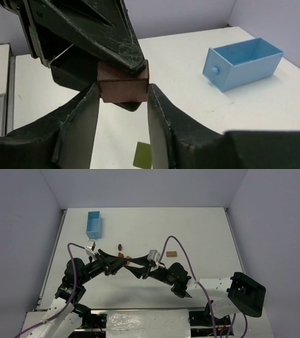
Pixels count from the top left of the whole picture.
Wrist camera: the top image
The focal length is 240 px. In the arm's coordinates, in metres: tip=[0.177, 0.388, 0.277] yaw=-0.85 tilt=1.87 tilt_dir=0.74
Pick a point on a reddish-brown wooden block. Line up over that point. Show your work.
Reddish-brown wooden block: pixel (123, 84)
Going straight down, the gripper lands at: (121, 89)
Error right in the picture ≈ 0.000 m
Error up in the picture ≈ -0.003 m
Picture right, in the arm's axes = (cos(yaw), sin(yaw)) = (cos(-0.85), sin(-0.85)) = (0.660, -0.751)
Picture up, in the arm's axes = (-sin(yaw), cos(yaw)) = (0.751, 0.660)
Move = error right × picture right + error up × picture up = 0.000 × (0.660, -0.751) + (-0.003) × (0.751, 0.660) = (-0.002, -0.002) m
Goal = tip + move = (0.177, 0.388) + (-0.002, -0.002) = (0.175, 0.386) m
Distance to move = √((-0.002)² + (-0.002)²) = 0.003 m
Lined up before moving (within 0.02 m)? 0.003 < 0.02, so yes
